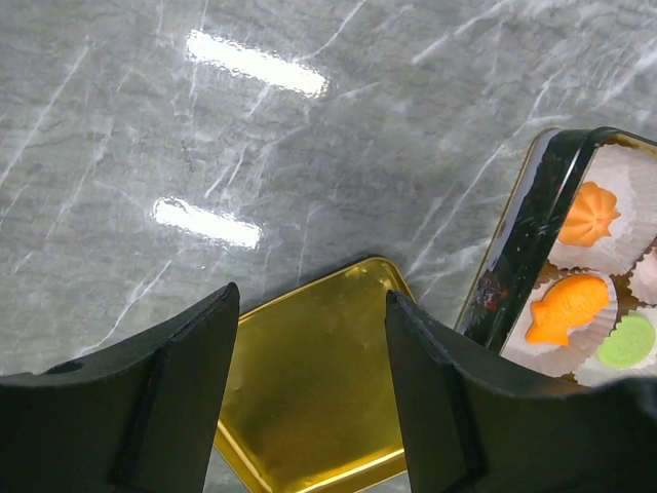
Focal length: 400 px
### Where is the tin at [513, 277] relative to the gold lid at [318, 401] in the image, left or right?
Right

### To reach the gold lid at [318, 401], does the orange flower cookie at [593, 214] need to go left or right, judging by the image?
Left

